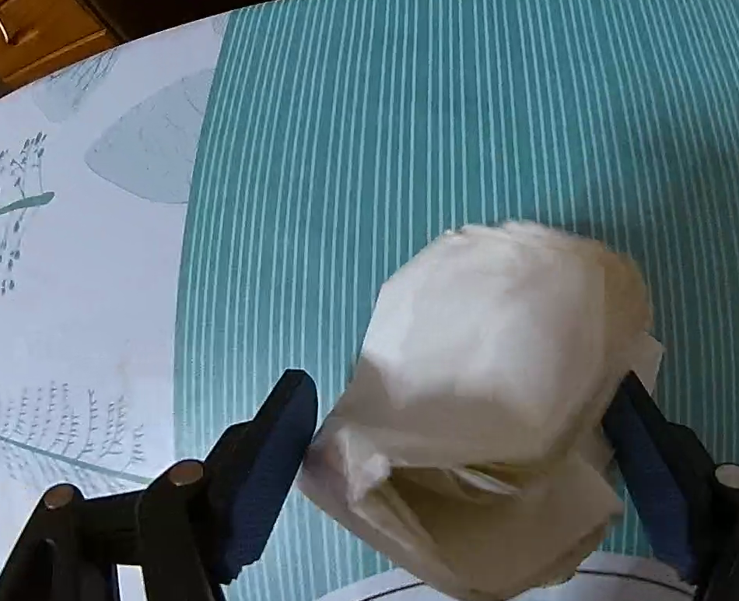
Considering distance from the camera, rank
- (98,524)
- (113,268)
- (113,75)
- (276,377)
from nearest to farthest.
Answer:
(98,524), (276,377), (113,268), (113,75)

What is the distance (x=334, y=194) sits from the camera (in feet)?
0.501

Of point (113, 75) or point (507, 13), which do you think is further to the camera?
point (113, 75)

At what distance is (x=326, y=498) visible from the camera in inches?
3.88

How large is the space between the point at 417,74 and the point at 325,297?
0.271 feet

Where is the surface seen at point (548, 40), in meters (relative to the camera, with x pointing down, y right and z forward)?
(-0.092, 0.061, 0.144)

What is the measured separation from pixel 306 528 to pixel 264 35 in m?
0.182

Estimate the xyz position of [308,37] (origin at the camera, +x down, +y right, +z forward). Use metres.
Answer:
(-0.100, -0.027, 0.166)

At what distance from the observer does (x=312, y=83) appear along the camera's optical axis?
16.2 cm

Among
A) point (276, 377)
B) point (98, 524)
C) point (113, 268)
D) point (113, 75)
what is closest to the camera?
point (98, 524)

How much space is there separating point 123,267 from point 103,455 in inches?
2.88

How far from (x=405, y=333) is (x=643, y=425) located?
5.2cm

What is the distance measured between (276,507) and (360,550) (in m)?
0.057

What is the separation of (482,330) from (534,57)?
110 millimetres

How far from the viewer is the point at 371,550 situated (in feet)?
0.437

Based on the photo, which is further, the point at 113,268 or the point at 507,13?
the point at 113,268

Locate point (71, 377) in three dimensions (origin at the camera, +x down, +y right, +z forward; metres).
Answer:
(0.034, -0.125, 0.170)

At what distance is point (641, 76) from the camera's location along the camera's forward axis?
0.134 meters

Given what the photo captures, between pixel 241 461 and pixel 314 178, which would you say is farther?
pixel 314 178

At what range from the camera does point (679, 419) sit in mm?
117

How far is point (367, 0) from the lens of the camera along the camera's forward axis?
0.163 m

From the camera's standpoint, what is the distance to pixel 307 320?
148mm

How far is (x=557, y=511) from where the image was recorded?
0.275 feet
